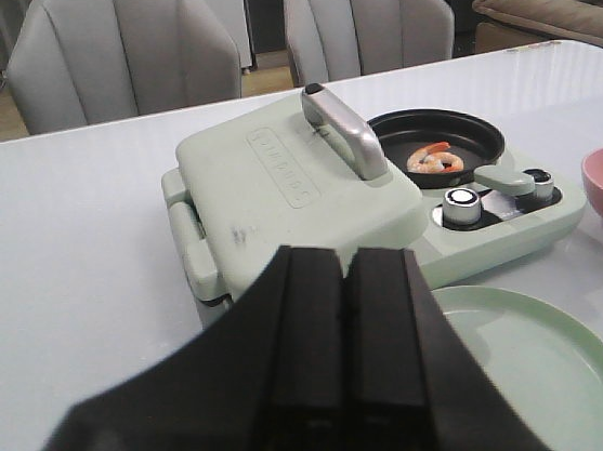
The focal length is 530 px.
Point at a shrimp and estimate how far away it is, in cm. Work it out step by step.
Location: (429, 159)
Edge pixels: (409, 157), (458, 157)
Apparent size = 458 − 409 = 49 px
Physical size ≈ 5.3 cm
Distance from the camera = focal length × physical size ÷ apparent size = 530 × 5.3 ÷ 49 = 57.3 cm
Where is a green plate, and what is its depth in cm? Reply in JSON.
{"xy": [559, 375], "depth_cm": 39.5}
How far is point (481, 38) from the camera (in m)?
2.002
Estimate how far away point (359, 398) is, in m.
0.070
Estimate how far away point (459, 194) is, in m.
0.483
